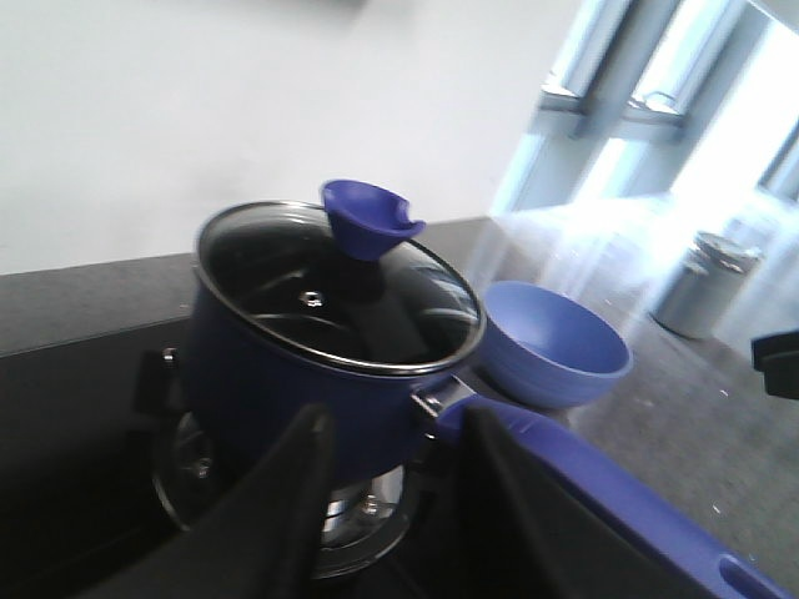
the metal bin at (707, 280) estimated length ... 14.2 cm
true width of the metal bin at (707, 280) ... 7.2 cm
